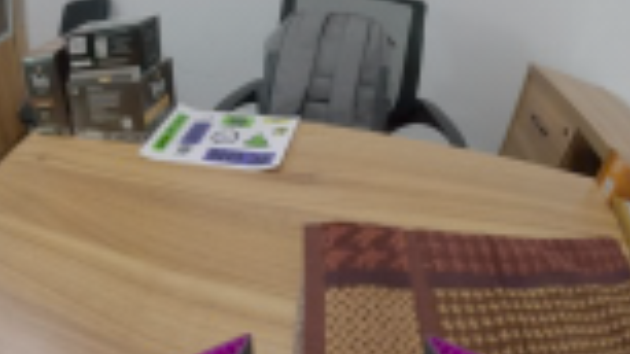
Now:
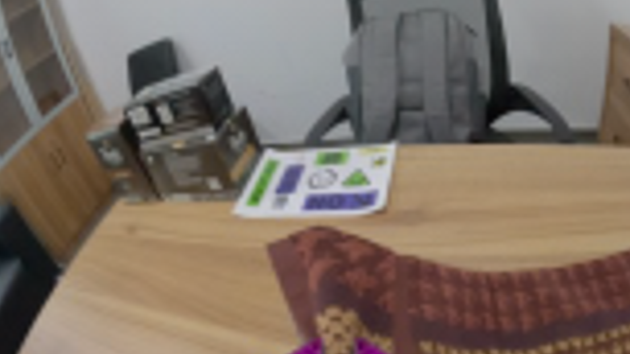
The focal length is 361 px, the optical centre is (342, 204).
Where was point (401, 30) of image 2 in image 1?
[326, 28]
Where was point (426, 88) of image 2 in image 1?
[336, 84]
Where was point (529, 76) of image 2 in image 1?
[436, 94]
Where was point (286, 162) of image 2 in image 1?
[194, 118]
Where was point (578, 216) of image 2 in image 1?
[459, 203]
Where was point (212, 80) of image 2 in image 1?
[150, 25]
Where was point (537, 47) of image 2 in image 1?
[451, 73]
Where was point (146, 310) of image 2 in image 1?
[43, 231]
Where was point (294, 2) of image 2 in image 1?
out of view
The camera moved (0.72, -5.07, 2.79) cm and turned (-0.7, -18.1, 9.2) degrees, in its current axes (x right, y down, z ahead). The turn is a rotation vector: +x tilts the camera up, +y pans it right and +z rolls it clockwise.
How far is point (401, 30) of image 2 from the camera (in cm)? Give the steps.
Same point in image 1: (326, 28)
Lens distortion: too large to triangulate
Depth by eye ≈ 78.4 cm
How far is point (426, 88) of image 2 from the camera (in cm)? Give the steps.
Same point in image 1: (336, 84)
Lens distortion: too large to triangulate
Depth by eye ≈ 78.2 cm
